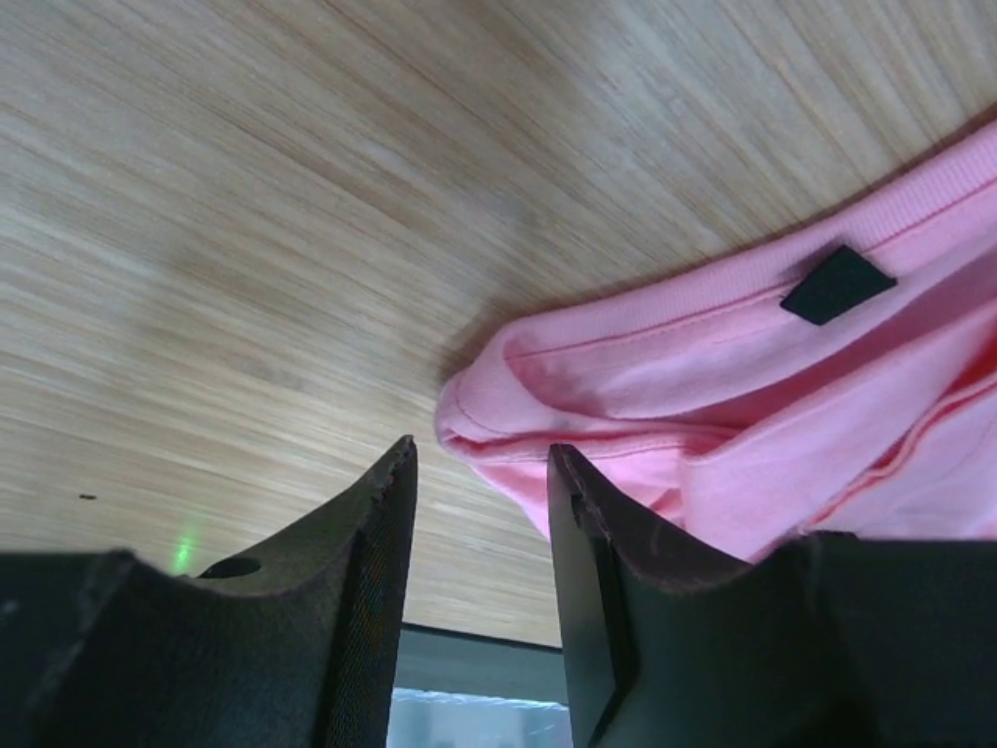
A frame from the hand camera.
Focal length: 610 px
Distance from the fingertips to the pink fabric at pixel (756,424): 65 mm.
